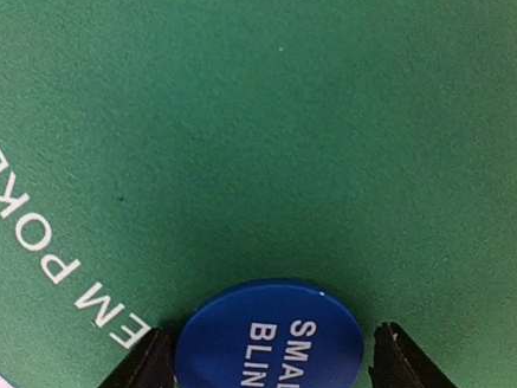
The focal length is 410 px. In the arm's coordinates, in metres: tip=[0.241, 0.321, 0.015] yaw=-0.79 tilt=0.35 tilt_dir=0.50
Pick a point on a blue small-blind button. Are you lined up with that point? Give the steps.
Blue small-blind button: pixel (271, 353)
Spot straight below the gripper: (275, 349)
Offset right in the image ≈ -0.001 m
Offset up in the image ≈ 0.001 m
Image right, in the arm's axes = (cos(yaw), sin(yaw)) = (cos(-0.79), sin(-0.79)) = (0.704, -0.710)
Image up, in the arm's axes = (-sin(yaw), cos(yaw)) = (0.710, 0.704)
Move = offset right × image right + offset up × image up = -0.001 × (0.704, -0.710) + 0.001 × (0.710, 0.704) = (0.000, 0.001) m
New position = tip + move = (0.241, 0.321) + (0.000, 0.001) = (0.241, 0.322) m
Length of the move = √(0.000² + 0.001²) = 0.001 m
Lined up (within 0.02 m)? 0.001 < 0.02, so yes
